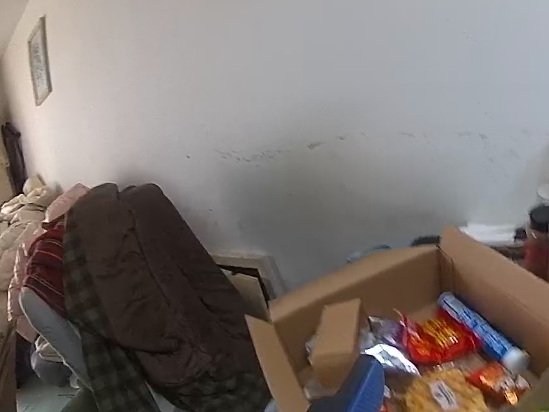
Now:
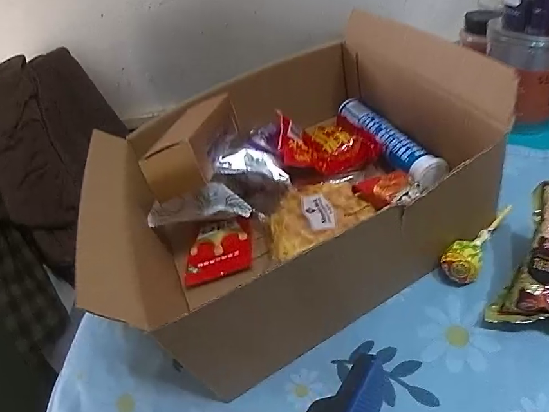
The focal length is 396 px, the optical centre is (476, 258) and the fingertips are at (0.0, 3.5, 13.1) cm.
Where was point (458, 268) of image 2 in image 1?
out of view
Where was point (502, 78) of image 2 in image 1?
out of view
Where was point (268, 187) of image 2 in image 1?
[400, 374]
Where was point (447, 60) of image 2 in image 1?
[526, 283]
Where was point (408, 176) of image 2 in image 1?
[503, 367]
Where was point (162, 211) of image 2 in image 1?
[319, 388]
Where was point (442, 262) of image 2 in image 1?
out of view
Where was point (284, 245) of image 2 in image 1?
out of view
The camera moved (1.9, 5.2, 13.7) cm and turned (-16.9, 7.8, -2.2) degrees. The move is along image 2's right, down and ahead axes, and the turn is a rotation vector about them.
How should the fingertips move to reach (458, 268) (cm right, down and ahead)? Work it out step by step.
In image 1: out of view, so can't triangulate
Estimated depth ≈ 25.6 cm
Right of the camera = (x - centre x) * depth / focal length = (458 - 476) * 25.6 / 396 = -1.2 cm
Down from the camera = (y - centre y) * depth / focal length = (268 - 258) * 25.6 / 396 = 0.6 cm
Offset = (right, down, depth) - fingertips = (-1.2, 0.6, 25.6) - (0.0, 3.5, 13.1) = (-1.2, -2.9, 12.5) cm
Between the fingers? no
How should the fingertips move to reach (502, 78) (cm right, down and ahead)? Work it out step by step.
In image 1: out of view, so can't triangulate
Estimated depth ≈ 23.0 cm
Right of the camera ≈ 1.6 cm
Down from the camera ≈ -11.3 cm
Offset = (right, down, depth) - fingertips = (1.6, -11.3, 23.0) - (0.0, 3.5, 13.1) = (1.6, -14.8, 9.9) cm
Between the fingers? no
